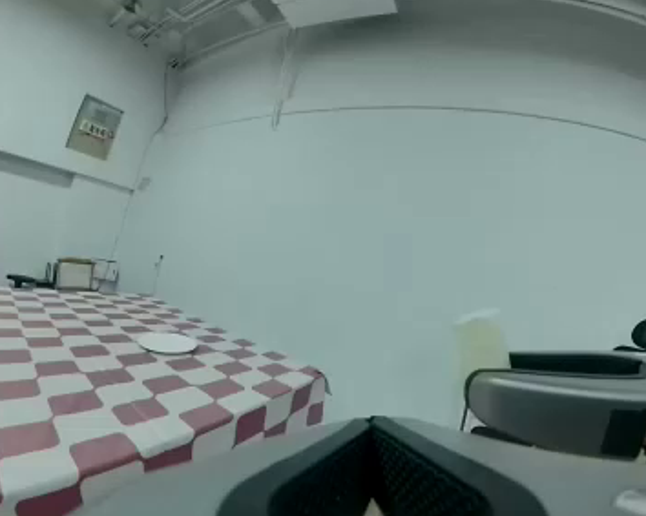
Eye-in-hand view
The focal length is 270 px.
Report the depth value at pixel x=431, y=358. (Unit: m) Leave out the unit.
1.30

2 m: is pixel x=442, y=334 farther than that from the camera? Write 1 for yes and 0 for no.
0

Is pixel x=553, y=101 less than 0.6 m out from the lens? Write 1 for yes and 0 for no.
0

